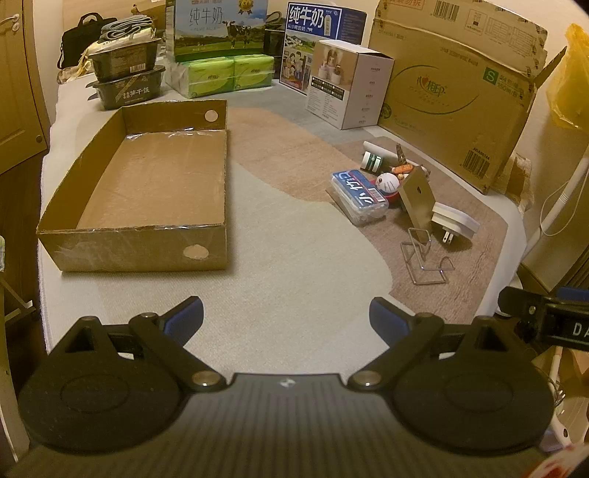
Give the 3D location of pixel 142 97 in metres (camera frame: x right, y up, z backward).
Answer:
(-0.390, 0.364, -0.602)

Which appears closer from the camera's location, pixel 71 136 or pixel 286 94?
pixel 71 136

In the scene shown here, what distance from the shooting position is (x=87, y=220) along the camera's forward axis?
297 mm

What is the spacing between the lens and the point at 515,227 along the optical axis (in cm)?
42.1

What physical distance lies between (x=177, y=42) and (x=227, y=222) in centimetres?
56.1

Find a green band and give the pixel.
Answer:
(372,159)

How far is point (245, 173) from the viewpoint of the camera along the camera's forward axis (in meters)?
0.409

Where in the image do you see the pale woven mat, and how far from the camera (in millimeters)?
[294,257], 308 millimeters

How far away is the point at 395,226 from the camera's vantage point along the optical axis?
368 mm

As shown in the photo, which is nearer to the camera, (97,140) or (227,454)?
(227,454)

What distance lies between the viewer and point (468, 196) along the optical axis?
460mm

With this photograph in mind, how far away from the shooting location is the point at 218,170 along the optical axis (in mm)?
404

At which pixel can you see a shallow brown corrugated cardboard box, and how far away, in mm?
(141, 231), 223 mm

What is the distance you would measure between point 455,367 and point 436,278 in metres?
0.294

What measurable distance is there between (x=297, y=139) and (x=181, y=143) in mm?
219

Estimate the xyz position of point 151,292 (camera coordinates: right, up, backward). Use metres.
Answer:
(-0.138, -0.061, -0.251)

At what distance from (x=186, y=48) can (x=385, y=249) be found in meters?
0.682

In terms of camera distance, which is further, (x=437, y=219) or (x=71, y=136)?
(x=71, y=136)

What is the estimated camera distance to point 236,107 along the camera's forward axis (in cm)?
59.9

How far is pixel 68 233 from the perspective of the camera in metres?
0.206
